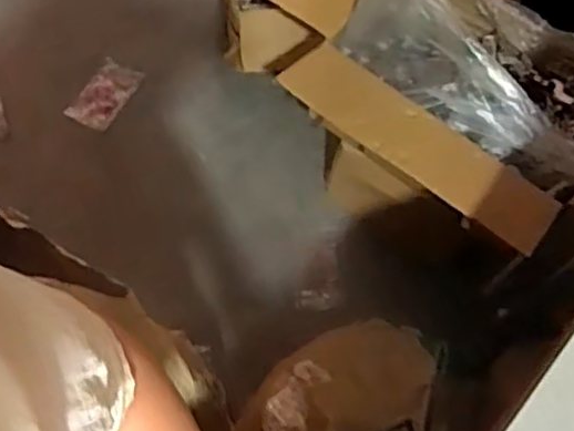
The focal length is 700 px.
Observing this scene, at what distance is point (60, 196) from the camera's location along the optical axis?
1.468m

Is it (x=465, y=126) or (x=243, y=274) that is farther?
(x=243, y=274)

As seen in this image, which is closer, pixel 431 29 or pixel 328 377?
pixel 431 29

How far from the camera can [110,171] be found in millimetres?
1492

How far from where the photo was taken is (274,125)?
1.488 m

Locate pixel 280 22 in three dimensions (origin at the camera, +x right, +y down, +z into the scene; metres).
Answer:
(-0.012, -0.384, 1.378)

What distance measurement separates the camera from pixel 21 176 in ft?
4.865

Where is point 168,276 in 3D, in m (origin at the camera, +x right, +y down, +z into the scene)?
(-0.242, 0.125, 1.414)

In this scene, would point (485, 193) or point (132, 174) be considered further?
point (132, 174)

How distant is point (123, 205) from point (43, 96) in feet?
1.083

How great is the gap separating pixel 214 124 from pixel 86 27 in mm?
410

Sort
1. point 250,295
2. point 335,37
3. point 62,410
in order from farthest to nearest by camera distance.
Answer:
point 250,295
point 335,37
point 62,410

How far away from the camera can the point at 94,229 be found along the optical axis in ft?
4.751

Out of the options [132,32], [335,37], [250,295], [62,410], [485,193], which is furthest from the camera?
[132,32]

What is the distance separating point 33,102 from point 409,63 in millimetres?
895

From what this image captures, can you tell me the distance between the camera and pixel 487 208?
985mm

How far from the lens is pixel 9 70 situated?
1567 millimetres

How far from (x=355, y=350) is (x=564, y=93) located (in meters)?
0.549

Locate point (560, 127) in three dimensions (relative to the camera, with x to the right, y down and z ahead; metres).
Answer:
(0.418, -0.134, 1.086)

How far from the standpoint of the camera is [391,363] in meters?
1.134

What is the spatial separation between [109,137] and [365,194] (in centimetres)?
58.0

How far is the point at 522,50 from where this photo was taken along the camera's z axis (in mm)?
1176

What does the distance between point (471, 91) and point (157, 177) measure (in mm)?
721
